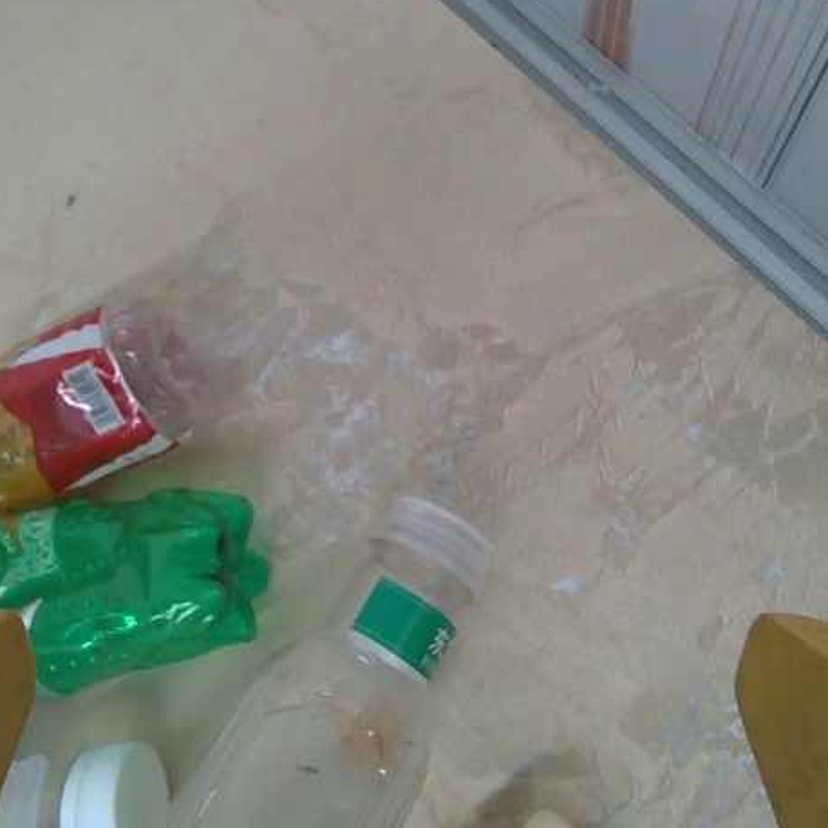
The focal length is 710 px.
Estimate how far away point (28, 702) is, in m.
0.10
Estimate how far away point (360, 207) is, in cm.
33.1
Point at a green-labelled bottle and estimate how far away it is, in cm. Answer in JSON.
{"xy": [349, 702], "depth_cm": 20.5}
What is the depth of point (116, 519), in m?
0.25
